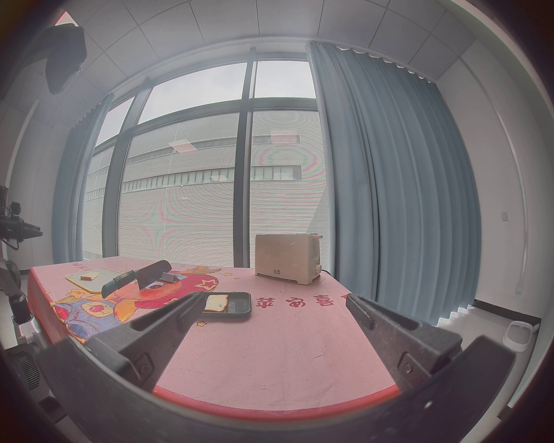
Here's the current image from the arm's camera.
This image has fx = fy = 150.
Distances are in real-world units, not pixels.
distance from point 239,321 to point 325,132 - 41.3 inches
point 325,132 range from camera - 34.0 inches
point 219,156 to point 314,325 depth separation - 33.6 inches
